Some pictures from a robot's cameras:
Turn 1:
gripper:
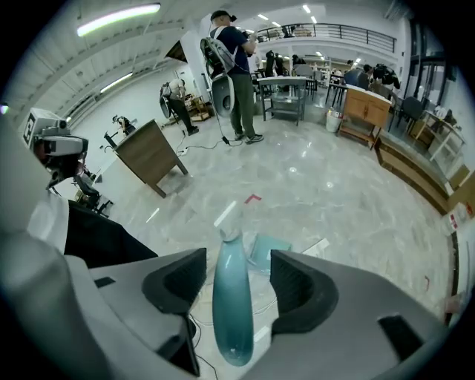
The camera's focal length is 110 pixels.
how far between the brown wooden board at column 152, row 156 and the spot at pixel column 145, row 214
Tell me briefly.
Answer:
Approximately 697 mm.
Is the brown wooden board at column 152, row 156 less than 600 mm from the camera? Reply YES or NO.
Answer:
NO.
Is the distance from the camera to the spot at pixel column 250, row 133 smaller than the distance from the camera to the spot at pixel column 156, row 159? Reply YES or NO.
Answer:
NO.
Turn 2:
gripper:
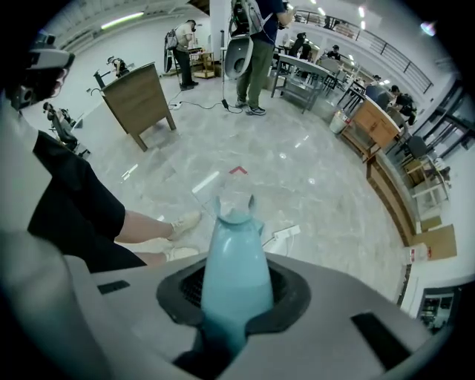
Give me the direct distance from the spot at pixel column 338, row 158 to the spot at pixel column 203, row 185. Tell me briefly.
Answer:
I get 1548 mm.
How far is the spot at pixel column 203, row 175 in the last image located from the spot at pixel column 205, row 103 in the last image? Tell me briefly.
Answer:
Roughly 1342 mm in a straight line.
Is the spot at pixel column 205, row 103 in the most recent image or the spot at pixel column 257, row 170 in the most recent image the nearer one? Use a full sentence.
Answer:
Pretty sure it's the spot at pixel column 257, row 170 in the most recent image.
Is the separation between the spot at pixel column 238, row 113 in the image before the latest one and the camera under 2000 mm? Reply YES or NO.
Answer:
YES.
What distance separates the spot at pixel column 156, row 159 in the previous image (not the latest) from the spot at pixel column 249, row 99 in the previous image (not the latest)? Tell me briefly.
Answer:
I'd say 1217 mm.
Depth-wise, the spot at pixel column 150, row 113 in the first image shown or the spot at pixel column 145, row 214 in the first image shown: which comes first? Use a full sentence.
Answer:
That would be the spot at pixel column 145, row 214 in the first image shown.
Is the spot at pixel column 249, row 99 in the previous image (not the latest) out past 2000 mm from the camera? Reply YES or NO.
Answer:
NO.
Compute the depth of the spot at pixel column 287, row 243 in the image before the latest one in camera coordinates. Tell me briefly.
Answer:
That's 676 mm.
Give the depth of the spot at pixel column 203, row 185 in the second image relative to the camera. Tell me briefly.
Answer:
I'd estimate 845 mm.
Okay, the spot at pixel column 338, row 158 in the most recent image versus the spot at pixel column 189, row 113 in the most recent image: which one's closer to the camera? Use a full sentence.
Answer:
The spot at pixel column 338, row 158 in the most recent image is the nearer one.
